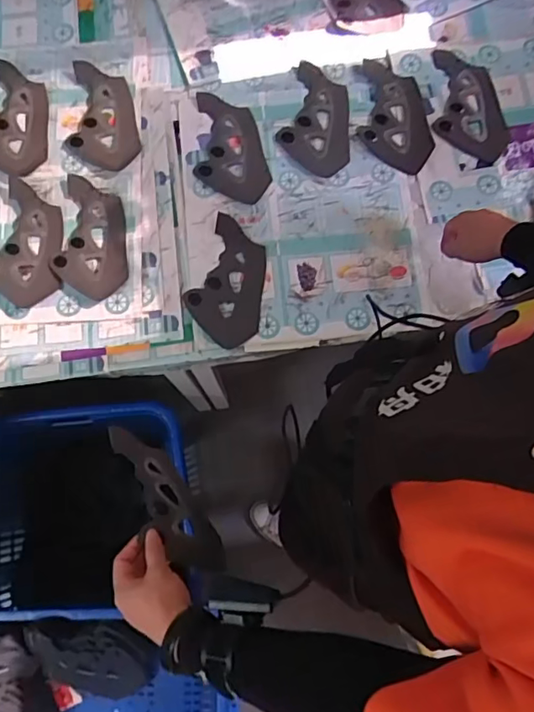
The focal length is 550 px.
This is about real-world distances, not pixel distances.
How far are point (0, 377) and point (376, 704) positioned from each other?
0.783 m

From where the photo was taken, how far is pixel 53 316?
0.910m

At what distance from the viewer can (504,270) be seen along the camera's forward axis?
0.909 meters

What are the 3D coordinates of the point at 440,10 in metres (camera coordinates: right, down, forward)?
(0.358, -0.713, 1.130)

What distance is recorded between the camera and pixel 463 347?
41.3 centimetres

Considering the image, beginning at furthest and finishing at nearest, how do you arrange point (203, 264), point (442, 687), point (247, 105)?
point (247, 105) > point (203, 264) > point (442, 687)

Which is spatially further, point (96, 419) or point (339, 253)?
point (96, 419)

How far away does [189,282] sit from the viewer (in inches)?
36.46

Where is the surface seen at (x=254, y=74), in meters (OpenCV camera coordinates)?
(-0.024, -0.549, 1.066)

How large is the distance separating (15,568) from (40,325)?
0.931m

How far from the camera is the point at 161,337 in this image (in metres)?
0.904

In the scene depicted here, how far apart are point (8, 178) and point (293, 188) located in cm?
50.4

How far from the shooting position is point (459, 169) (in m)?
1.009

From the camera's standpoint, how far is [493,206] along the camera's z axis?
98.5 centimetres

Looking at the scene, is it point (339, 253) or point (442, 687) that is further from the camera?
point (339, 253)

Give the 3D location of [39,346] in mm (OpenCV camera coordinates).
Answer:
(-373, -16, 899)

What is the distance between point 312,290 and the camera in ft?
3.063

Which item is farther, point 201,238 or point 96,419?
point 96,419

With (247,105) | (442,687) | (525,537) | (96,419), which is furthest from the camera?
(96,419)

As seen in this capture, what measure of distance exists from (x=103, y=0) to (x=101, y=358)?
0.766m

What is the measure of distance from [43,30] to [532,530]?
48.14 inches

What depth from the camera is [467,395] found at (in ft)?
1.398

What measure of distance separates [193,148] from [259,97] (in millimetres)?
175
